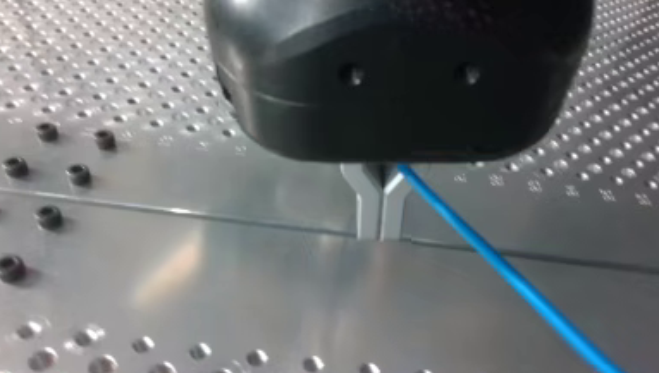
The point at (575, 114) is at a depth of 35.1cm.
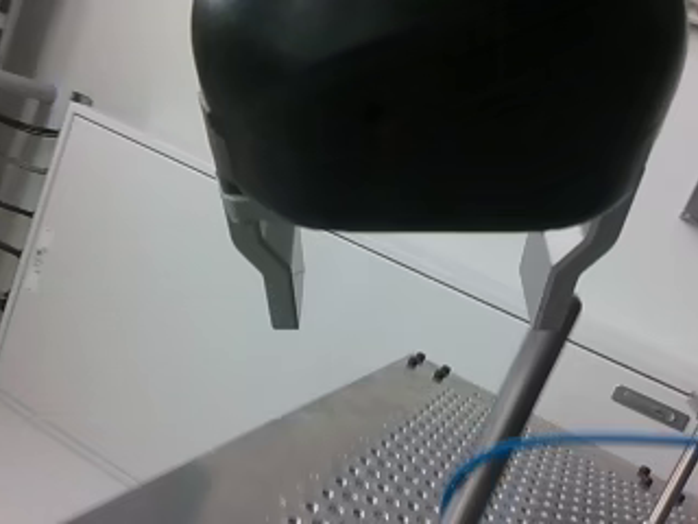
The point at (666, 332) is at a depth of 127.3cm.
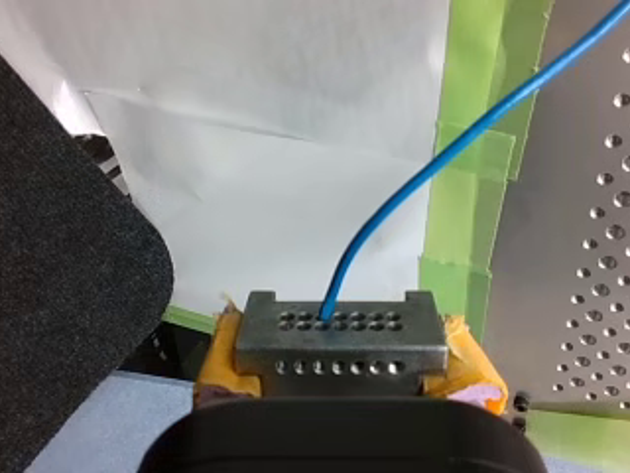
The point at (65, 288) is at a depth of 45.5cm.
